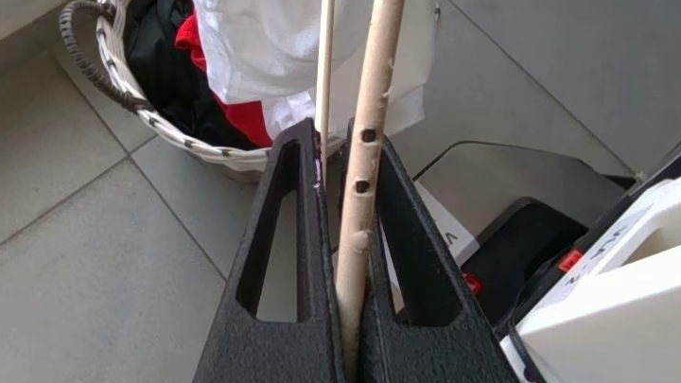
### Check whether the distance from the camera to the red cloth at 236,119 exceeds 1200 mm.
No.

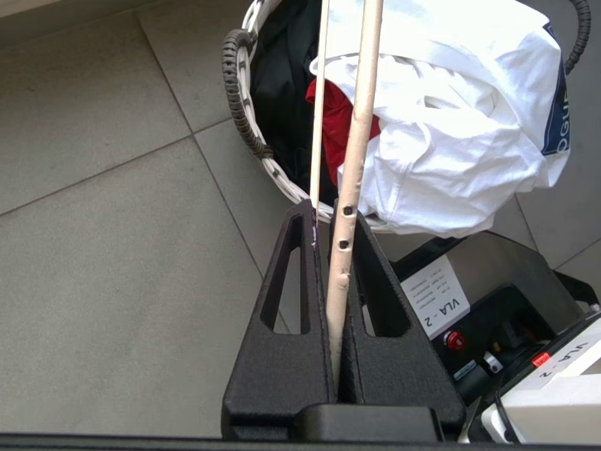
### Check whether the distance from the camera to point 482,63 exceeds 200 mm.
Yes.

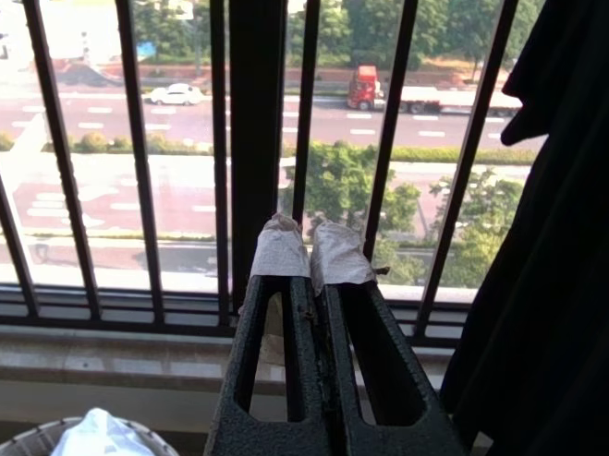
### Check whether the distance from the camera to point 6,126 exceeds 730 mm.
Yes.

